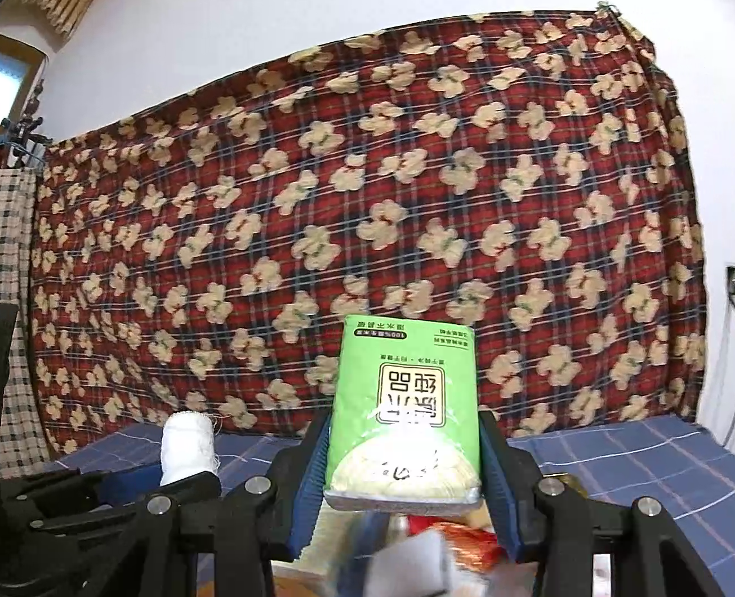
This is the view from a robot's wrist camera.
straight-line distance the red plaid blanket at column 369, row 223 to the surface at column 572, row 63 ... 53.0 centimetres.
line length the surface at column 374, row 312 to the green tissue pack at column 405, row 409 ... 43.8 centimetres.
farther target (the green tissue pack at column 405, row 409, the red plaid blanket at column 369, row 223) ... The red plaid blanket.
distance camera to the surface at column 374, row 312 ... 54.1 centimetres.
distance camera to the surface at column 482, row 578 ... 18.5 centimetres.
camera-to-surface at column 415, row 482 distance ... 8.9 centimetres.
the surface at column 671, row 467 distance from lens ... 29.6 centimetres.
